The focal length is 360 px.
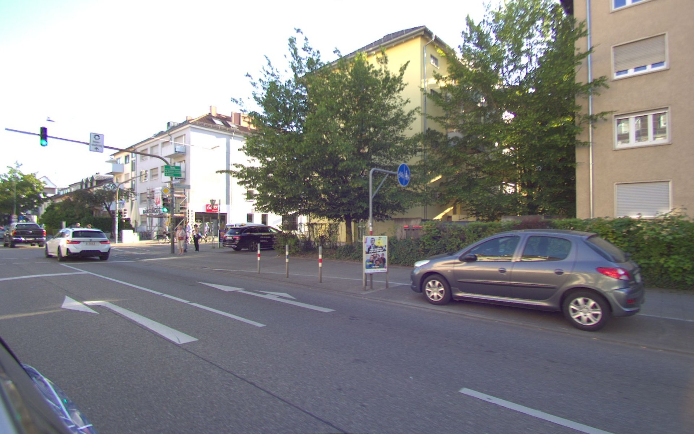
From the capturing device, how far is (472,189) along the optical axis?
1857cm

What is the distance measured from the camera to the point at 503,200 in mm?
15247

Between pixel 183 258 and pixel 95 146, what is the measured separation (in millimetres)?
7068

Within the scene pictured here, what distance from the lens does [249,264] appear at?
13.7m

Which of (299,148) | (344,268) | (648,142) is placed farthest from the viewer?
(648,142)

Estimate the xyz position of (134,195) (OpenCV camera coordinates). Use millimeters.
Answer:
(-23822, -2247, 41447)

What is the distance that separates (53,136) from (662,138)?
1009 inches

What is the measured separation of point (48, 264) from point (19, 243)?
50.9 ft

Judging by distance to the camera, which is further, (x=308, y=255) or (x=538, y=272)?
(x=308, y=255)

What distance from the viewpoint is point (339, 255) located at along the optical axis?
47.4ft

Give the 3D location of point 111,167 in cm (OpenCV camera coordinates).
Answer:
(-3330, -680, 5221)

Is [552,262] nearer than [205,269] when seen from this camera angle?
Yes

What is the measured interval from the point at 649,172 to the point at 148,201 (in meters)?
49.1

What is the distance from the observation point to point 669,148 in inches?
527

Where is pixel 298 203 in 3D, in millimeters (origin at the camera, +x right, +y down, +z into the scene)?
(-1936, -551, 15972)

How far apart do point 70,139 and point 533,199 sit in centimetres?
2168

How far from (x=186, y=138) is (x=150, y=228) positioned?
10.3 m

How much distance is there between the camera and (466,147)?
21.5 m

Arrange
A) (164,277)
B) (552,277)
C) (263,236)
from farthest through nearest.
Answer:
(263,236), (164,277), (552,277)

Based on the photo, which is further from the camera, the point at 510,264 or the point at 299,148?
the point at 299,148

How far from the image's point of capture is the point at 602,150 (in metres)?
14.8

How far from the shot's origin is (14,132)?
15.7 meters

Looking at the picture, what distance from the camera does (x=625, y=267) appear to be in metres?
5.08
